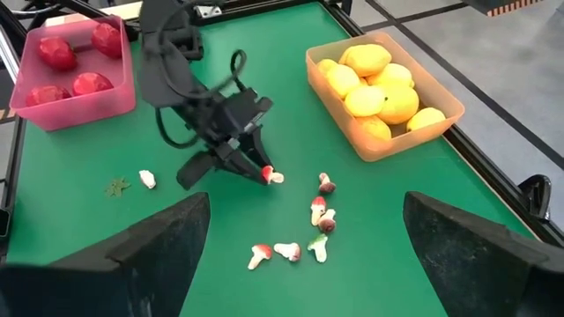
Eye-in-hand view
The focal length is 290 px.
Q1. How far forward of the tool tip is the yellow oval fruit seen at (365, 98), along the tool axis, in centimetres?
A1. 36.6 centimetres

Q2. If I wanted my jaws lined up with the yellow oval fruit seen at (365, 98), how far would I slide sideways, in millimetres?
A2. right by 122 millimetres

